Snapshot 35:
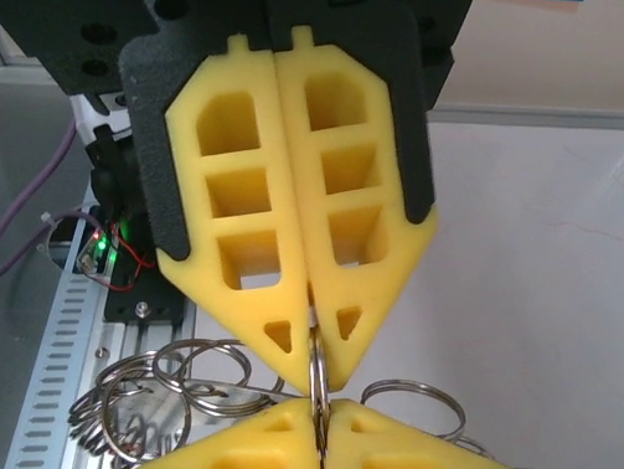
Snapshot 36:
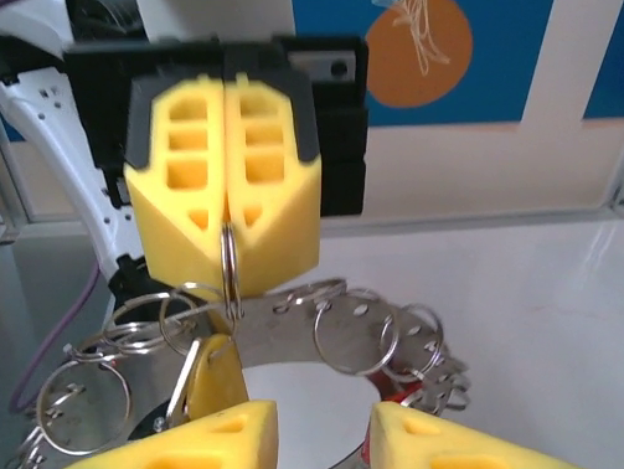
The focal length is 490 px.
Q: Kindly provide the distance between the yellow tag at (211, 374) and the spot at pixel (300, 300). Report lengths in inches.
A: 1 inch
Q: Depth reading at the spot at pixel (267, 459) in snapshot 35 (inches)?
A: 3 inches
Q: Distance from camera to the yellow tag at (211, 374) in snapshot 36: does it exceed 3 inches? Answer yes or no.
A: yes
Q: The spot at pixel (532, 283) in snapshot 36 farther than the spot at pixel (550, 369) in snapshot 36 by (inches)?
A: 5 inches
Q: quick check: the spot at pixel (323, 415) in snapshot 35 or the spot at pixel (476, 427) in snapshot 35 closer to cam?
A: the spot at pixel (323, 415) in snapshot 35
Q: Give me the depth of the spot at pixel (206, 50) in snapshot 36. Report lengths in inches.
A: 6 inches
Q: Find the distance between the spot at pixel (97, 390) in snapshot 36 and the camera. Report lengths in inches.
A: 5 inches
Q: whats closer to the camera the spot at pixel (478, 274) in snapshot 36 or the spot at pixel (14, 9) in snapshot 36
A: the spot at pixel (14, 9) in snapshot 36
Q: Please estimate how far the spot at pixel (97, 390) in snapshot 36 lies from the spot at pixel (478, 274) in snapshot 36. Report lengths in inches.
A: 24 inches
